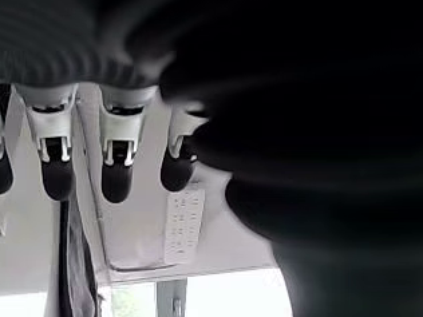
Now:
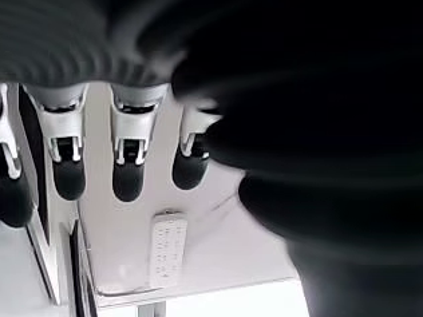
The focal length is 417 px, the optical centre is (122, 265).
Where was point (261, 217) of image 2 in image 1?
on the gripper
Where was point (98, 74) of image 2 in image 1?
on the gripper
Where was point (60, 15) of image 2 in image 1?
on the gripper
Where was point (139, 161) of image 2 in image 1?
moved
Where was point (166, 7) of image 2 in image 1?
on the gripper
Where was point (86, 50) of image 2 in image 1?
on the gripper
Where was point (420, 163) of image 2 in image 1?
on the gripper
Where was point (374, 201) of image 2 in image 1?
on the gripper
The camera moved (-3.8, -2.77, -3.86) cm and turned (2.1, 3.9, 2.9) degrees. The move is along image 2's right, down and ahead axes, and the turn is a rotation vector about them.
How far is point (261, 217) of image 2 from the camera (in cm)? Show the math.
Match in image 1: it moves with the camera, so can't triangulate
Depth ≈ 7.8 cm
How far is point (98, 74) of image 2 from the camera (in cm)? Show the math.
Match in image 1: it moves with the camera, so can't triangulate
Depth ≈ 8.3 cm
